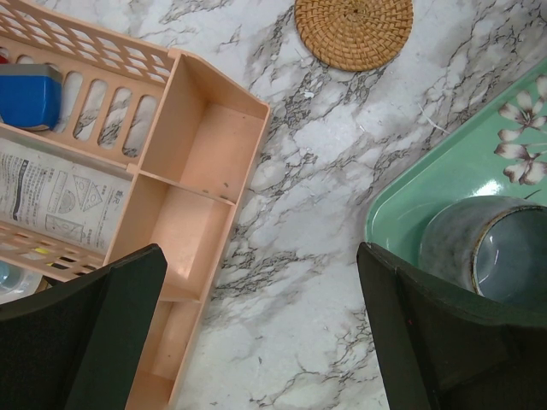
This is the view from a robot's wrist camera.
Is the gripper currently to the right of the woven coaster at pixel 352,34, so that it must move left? no
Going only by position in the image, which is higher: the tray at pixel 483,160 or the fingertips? the tray at pixel 483,160
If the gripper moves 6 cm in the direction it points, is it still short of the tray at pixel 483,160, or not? yes
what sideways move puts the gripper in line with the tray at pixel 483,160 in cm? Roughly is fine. right by 19
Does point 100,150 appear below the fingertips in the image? no
